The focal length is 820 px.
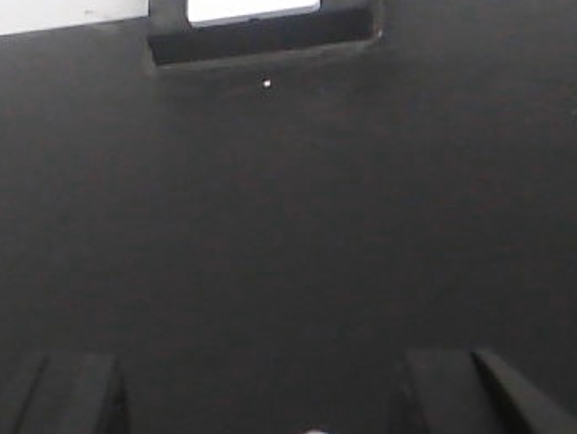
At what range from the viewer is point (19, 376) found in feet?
0.346

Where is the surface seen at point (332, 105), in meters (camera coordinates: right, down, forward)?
(0.025, -0.063, 0.467)

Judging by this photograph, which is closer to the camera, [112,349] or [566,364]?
[566,364]

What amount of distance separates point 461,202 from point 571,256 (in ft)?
0.190

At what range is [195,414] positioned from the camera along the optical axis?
0.310 metres

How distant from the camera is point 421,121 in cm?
43.8

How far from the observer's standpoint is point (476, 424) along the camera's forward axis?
99 millimetres

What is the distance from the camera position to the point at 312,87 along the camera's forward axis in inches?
19.14

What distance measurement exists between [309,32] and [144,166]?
0.147 metres

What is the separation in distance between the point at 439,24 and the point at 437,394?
44.8 cm

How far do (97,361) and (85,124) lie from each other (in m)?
0.416

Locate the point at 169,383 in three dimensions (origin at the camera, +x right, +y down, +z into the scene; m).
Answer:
(-0.047, 0.065, 0.324)

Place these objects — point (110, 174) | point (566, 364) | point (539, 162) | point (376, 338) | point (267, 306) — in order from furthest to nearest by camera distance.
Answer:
point (110, 174) > point (539, 162) > point (267, 306) > point (376, 338) > point (566, 364)

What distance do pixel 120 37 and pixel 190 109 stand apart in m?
0.141

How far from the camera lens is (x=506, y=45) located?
0.483 m

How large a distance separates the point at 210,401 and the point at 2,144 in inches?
10.61

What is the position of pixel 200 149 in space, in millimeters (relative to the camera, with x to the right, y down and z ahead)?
(-49, -38, 456)

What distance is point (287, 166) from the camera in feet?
1.407

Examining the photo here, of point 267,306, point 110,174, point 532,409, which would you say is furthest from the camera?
point 110,174

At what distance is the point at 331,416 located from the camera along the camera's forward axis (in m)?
0.297

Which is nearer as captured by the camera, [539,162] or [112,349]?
[112,349]

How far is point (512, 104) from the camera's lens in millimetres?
434

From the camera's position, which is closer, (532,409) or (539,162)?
(532,409)
